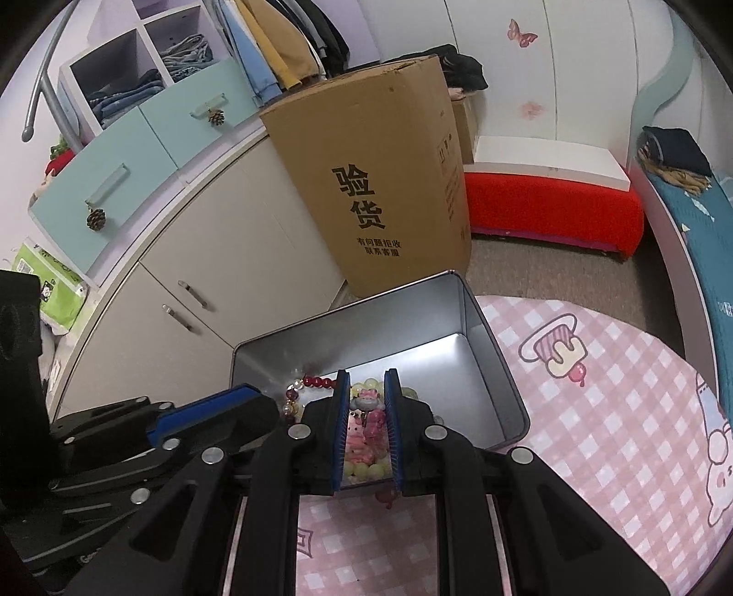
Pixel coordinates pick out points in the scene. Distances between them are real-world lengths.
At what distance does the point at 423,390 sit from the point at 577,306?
0.137m

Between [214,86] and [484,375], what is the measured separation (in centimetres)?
96.6

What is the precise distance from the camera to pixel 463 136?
83.8cm

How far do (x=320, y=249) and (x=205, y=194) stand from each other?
499 millimetres

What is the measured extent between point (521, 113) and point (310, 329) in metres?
1.319

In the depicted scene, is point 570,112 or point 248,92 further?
point 570,112

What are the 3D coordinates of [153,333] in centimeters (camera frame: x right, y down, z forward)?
(-50.4, 6.2, 52.4)

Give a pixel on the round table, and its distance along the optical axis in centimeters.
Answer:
[596, 413], 12.9 centimeters

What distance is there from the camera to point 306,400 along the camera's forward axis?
0.205m

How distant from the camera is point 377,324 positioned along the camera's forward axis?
0.568 feet

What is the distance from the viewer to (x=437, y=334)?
19.5cm

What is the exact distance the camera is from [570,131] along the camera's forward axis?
823mm

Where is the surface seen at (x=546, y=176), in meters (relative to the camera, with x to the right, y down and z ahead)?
(0.656, -0.480, 0.808)

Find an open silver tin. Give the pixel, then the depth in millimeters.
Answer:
(486,330), 122 millimeters

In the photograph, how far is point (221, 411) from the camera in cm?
9.6

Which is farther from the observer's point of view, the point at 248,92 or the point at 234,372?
the point at 248,92

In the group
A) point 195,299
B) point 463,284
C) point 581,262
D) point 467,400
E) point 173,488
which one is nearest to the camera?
point 173,488

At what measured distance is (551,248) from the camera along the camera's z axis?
104.6cm

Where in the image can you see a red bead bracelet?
(316, 382)

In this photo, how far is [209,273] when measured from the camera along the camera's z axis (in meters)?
0.645

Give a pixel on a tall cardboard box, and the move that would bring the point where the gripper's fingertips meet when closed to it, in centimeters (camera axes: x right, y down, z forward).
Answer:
[385,184], offset (4.6, -36.0, 56.6)
